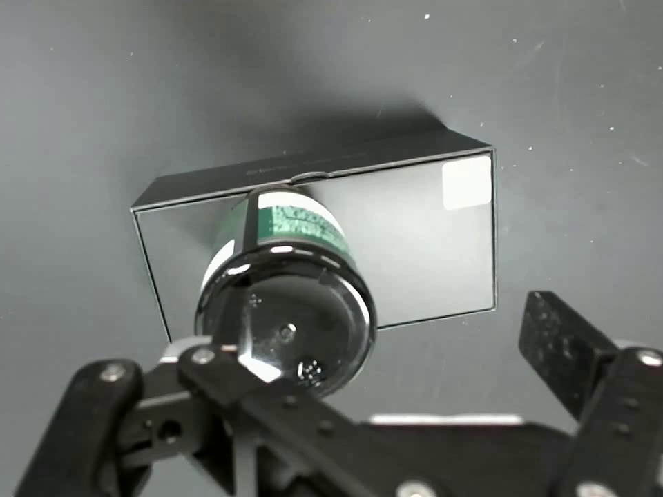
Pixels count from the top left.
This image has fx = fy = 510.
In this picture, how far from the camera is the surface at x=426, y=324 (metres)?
Roughly 0.405 m.
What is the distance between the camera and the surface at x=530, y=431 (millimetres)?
I'd estimate 97 mm.
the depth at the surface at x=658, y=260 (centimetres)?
Close to 40.7 cm.
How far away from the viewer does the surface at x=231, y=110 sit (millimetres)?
Somewhere near 328 mm.
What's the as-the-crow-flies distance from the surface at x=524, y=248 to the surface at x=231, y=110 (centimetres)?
It comes to 23.6 cm.
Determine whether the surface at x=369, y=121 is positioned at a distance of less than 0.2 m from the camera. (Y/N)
N
